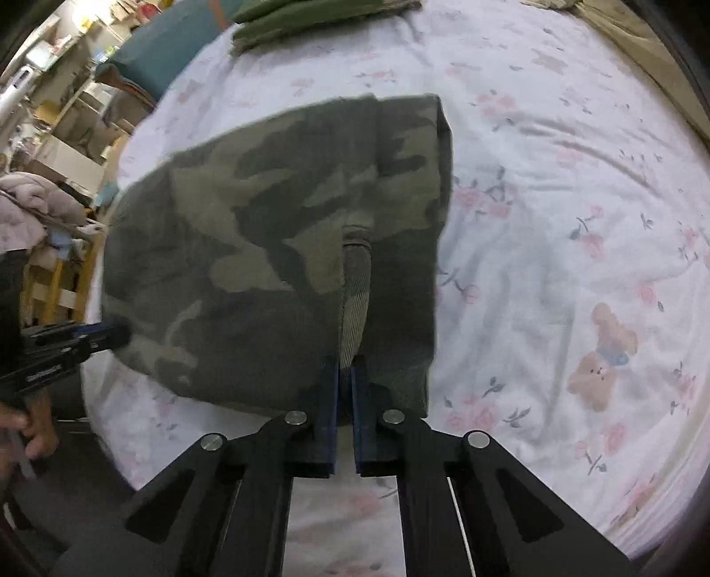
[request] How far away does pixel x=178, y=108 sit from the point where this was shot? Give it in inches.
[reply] Roughly 13.6 in from the viewpoint.
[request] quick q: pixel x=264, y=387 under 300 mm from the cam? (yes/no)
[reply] Yes.
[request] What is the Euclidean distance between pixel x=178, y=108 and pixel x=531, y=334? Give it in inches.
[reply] Approximately 23.5 in.
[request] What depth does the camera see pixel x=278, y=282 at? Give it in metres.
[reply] It's 0.138 m away.
